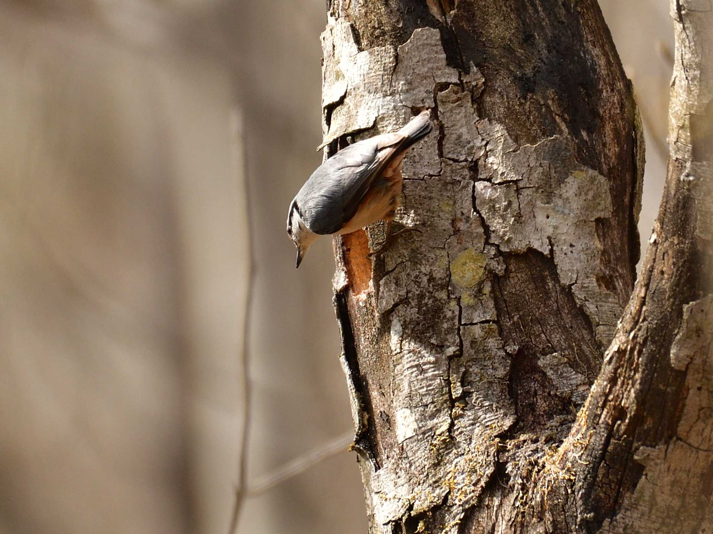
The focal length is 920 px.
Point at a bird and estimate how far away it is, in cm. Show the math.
Position in the image: (354, 187)
Opposite edges: (293, 241), (430, 120)
Size in the image = sqrt((430 - 293)^2 + (241 - 120)^2) = 183 px
True size: about 11.8 cm
Depth = focal length * true size / size in the image = 920 * 11.8 / 183 = 59.3 cm
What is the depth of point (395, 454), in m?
0.55
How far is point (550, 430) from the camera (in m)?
0.51
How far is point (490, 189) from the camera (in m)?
0.56
